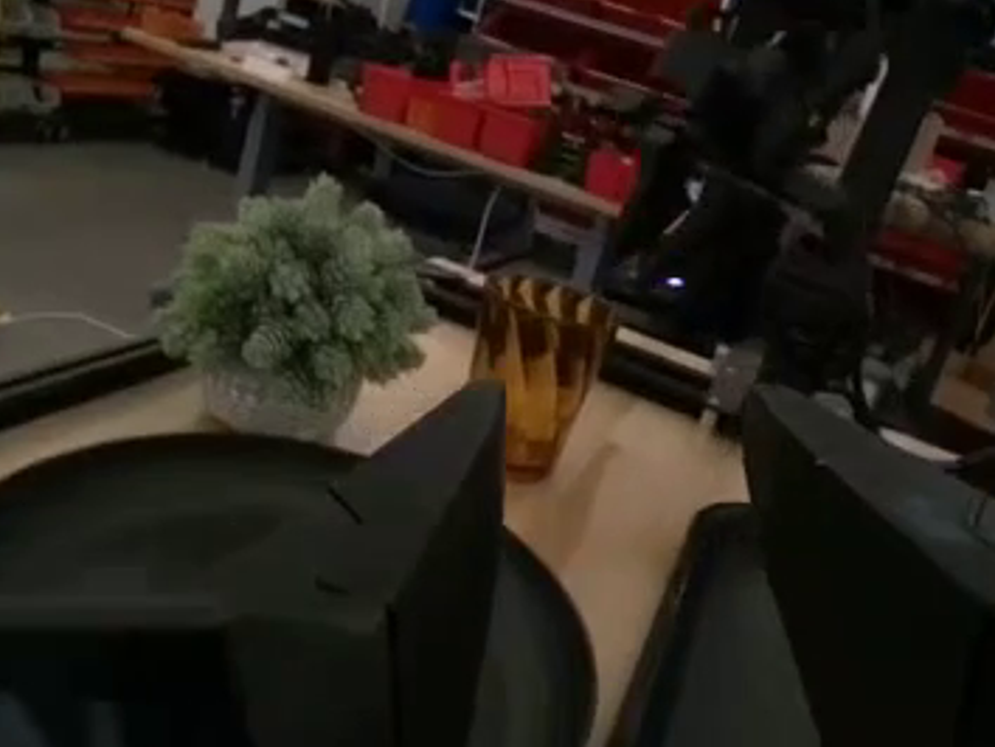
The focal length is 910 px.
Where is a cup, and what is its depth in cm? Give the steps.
Location: (541, 321)
Opposite edges: (474, 357), (584, 399)
Apparent size = sqrt((584 - 474)**2 + (399 - 357)**2) = 118 px
Real size ~ 7.4 cm
Depth = focal length * real size / apparent size = 910 * 7.4 / 118 = 57.1 cm
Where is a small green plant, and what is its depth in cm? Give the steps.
Location: (299, 304)
Opposite edges: (186, 241), (413, 333)
Apparent size = sqrt((413 - 186)**2 + (333 - 241)**2) = 245 px
Real size ~ 13.2 cm
Depth = focal length * real size / apparent size = 910 * 13.2 / 245 = 49.0 cm
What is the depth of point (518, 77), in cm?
276.9
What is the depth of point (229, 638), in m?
0.04
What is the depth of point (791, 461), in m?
0.09
